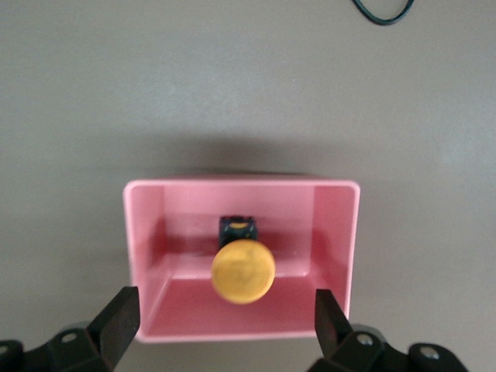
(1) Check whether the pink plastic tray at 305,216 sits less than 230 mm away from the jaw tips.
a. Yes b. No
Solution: a
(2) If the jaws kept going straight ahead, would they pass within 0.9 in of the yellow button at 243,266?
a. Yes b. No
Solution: a
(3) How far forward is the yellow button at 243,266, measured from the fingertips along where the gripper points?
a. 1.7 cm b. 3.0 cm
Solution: a
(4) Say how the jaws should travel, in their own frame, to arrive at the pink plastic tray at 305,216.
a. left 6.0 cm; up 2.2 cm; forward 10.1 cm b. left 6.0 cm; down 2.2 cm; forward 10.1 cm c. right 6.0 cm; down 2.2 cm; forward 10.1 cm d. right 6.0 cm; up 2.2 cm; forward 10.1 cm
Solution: d
